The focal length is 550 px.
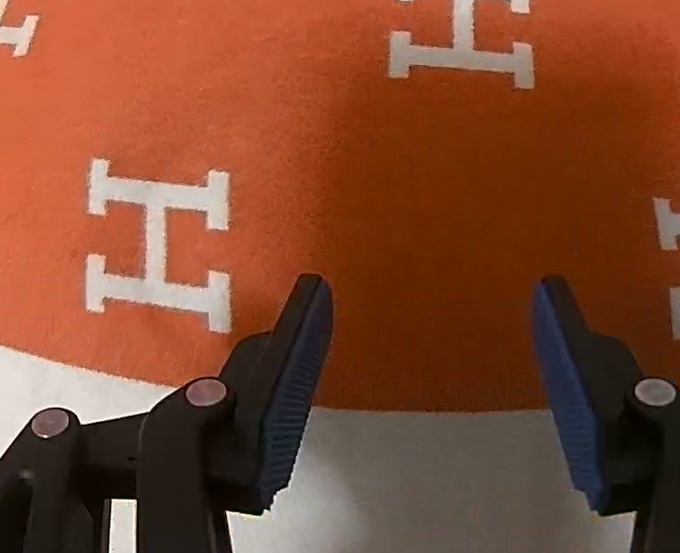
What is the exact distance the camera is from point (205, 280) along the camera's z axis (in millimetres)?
154

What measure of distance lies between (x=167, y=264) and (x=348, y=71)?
3.13 inches

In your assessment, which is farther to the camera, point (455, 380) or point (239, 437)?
point (455, 380)

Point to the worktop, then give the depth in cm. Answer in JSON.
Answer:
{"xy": [360, 132], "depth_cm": 15.6}

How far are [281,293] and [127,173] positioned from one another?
2.35 inches

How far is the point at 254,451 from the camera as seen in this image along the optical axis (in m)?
0.082

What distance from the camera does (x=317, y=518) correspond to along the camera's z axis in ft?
0.480

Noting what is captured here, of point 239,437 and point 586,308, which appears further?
point 586,308

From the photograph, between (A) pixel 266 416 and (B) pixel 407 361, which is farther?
(B) pixel 407 361

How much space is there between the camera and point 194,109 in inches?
6.24

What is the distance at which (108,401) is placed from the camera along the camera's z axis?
0.151 m

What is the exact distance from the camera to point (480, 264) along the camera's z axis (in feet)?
0.497

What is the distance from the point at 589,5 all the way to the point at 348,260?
12.1 cm

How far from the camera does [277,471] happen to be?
8.6cm

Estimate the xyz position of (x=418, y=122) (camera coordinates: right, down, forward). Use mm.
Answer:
(23, -45, 156)

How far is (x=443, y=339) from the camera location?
150 mm

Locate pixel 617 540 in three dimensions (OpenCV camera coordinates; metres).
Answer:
(0.079, 0.088, 0.142)
